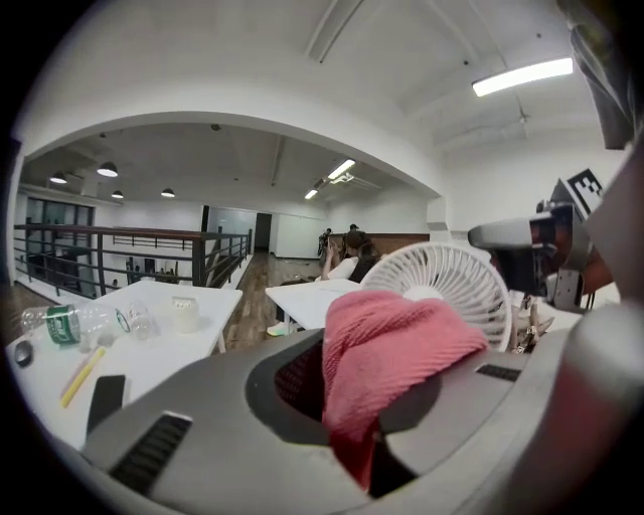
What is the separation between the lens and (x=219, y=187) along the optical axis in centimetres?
424.5

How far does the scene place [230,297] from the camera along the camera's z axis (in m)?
0.55

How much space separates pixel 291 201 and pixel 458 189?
16.624 ft

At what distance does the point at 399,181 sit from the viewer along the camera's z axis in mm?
3555

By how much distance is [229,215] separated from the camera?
4794mm

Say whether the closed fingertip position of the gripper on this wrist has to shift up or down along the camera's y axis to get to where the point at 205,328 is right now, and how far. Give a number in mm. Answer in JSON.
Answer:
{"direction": "down", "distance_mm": 161}

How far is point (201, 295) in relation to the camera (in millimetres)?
498

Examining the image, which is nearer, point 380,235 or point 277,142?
point 277,142

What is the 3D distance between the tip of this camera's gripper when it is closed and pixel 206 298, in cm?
65.5

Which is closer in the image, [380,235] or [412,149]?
[412,149]

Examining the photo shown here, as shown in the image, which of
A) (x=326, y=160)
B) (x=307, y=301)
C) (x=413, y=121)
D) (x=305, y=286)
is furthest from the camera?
(x=326, y=160)

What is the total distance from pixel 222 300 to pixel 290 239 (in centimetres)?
513.5

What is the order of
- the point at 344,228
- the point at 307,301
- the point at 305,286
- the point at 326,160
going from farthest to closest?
1. the point at 344,228
2. the point at 326,160
3. the point at 305,286
4. the point at 307,301

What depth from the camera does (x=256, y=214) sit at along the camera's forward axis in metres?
5.12

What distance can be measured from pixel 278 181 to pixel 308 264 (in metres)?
3.25

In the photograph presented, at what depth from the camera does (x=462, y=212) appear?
85.95 inches

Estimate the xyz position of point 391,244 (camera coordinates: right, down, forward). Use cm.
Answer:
(150.3, -16.2, 386.5)

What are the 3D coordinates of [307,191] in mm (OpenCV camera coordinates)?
(-1053, -2265, 5468)

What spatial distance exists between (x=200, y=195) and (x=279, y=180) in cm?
283.8

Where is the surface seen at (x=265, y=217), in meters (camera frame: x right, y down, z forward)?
(-2.598, -1.241, 5.245)

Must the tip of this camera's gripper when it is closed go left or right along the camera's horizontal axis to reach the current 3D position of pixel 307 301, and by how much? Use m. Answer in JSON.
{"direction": "left", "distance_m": 0.130}

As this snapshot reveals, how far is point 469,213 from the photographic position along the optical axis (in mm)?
2073

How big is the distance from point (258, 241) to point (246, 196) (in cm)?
169.6

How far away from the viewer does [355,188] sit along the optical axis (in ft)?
16.60

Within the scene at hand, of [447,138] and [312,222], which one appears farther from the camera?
[312,222]

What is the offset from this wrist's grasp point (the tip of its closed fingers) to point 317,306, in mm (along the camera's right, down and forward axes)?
(-82, 178, 497)

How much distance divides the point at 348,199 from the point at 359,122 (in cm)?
396.5
